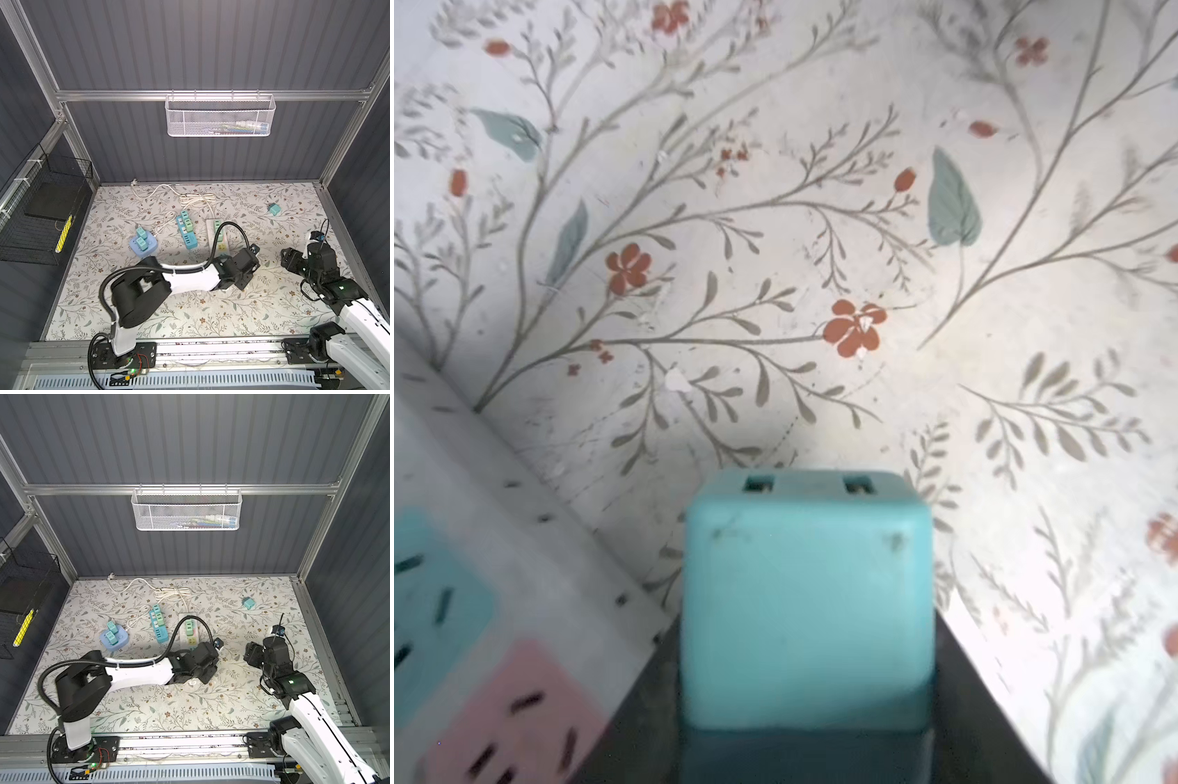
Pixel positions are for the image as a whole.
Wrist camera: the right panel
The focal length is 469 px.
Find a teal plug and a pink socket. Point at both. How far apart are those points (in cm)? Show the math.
Teal plug: at (808, 600), depth ≈ 7.2 cm
Pink socket: at (519, 715), depth ≈ 10.4 cm
Offset across the image ≈ 7.5 cm
Depth offset = 10.4 - 7.2 = 3.2 cm
Straight-line distance = √(offset across the image² + depth offset²) = √(7.5² + 3.2²) = 8.2 cm
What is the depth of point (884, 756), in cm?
7.2
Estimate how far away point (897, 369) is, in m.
0.144
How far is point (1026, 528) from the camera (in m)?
0.134
